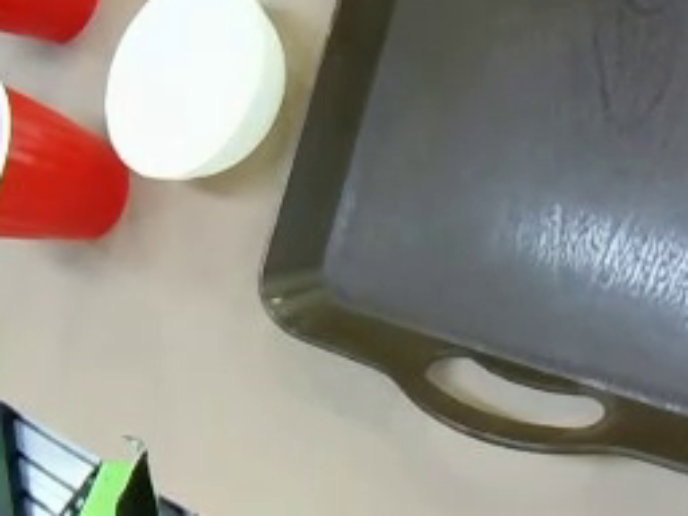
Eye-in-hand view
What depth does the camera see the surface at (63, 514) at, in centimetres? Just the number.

79.4

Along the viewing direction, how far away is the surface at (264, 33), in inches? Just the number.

19.1

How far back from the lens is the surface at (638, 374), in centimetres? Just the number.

39.6

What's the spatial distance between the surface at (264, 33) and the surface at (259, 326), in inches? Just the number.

6.0

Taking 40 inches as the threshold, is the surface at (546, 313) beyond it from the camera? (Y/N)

N

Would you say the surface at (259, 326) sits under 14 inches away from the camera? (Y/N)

N

